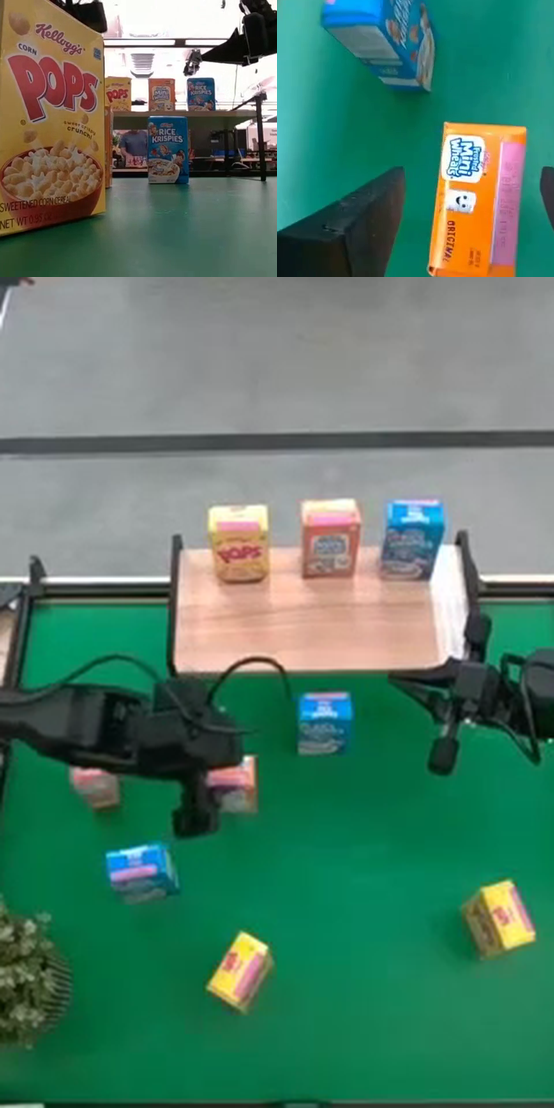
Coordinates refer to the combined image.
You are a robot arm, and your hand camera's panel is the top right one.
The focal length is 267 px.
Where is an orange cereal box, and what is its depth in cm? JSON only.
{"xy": [478, 199], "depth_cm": 11.9}
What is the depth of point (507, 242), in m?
0.12
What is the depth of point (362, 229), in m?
0.07
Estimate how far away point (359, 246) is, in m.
0.07
